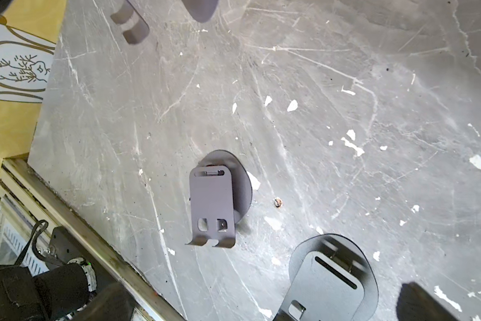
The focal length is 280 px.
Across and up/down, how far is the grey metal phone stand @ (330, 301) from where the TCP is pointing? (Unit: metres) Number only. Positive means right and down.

[0.066, 0.151]

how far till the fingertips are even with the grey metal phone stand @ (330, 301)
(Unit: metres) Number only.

0.107

